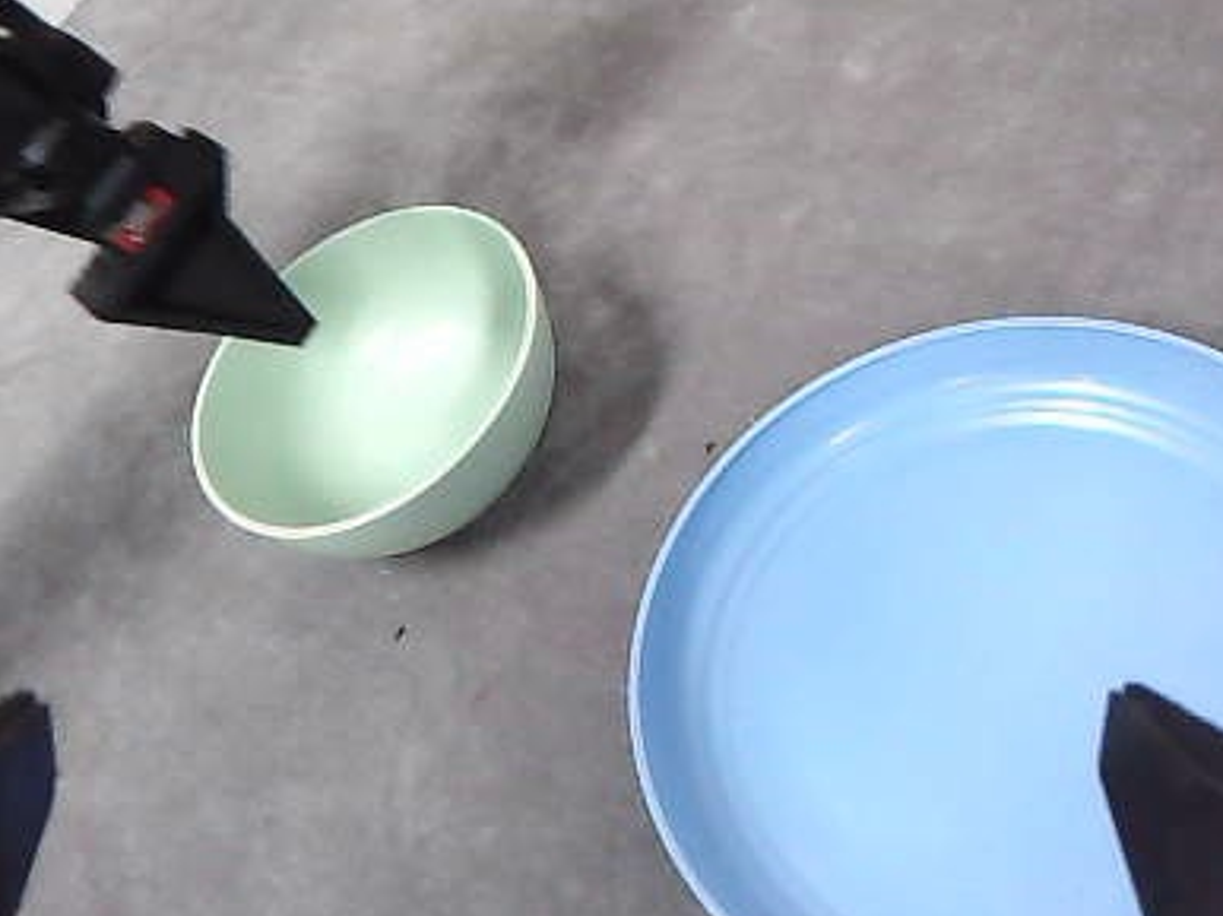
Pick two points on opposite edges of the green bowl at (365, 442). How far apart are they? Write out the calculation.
Real span ≈ 13.1 cm
Edges: (259, 533), (517, 241)
Apparent span = √((517 - 259)² + (533 - 241)²) = 390 px
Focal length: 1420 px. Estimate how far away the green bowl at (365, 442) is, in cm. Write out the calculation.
Depth = focal length × real span / apparent span = 1420 × 13.1 / 390 = 47.7 cm
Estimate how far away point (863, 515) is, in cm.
42.0
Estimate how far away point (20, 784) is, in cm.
11.8
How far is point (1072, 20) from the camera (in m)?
0.503
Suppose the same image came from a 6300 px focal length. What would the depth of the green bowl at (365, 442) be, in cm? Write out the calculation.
Depth = focal length × real span / apparent span = 6300 × 13.1 / 390 = 211.6 cm
